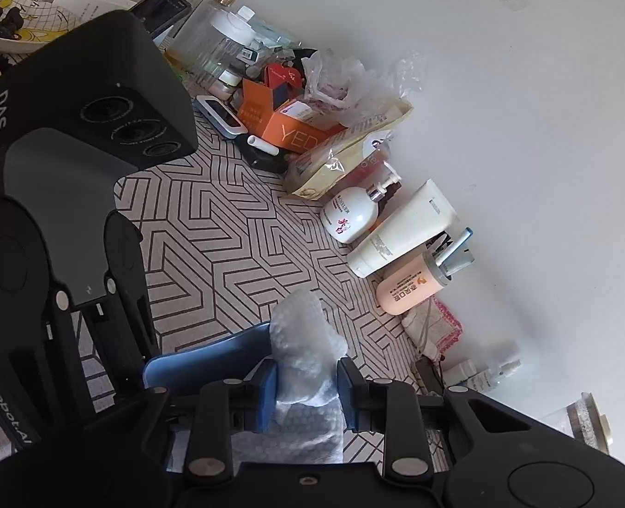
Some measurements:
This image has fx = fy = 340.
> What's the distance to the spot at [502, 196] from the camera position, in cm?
52.1
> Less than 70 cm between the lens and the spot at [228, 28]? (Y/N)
Y
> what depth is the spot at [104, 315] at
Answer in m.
0.134
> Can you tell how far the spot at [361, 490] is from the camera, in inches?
1.9
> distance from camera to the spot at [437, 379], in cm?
52.4
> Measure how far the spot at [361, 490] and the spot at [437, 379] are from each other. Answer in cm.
54.4
